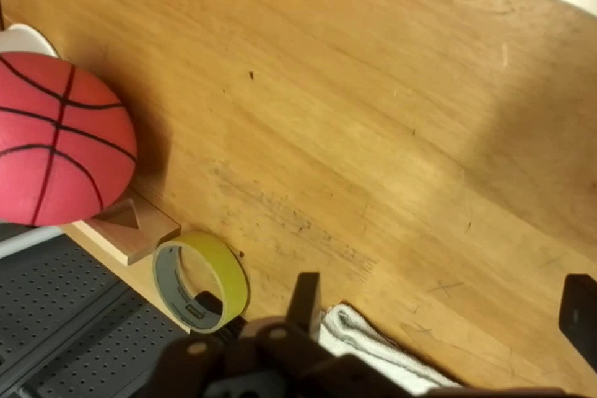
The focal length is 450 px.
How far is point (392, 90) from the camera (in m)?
0.23
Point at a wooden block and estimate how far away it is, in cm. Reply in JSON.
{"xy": [130, 228], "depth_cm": 36.5}
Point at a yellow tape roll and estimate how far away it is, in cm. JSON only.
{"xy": [194, 312], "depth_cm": 39.8}
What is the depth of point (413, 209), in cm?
25.8
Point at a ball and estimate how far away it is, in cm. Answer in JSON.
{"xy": [47, 147], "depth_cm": 27.7}
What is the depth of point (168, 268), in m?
0.39
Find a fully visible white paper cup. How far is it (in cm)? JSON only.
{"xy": [20, 38], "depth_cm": 35.9}
